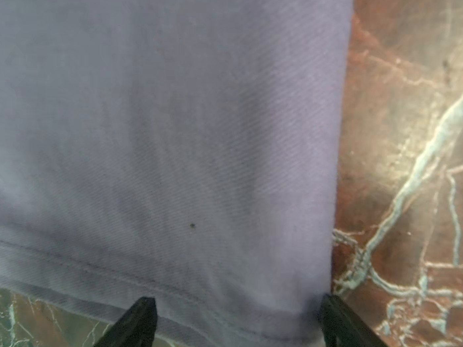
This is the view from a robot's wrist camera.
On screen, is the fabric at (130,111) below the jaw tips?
no
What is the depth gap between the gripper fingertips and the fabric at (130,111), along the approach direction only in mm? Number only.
34
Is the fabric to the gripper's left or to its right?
left
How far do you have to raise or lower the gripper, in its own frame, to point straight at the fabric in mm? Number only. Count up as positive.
69
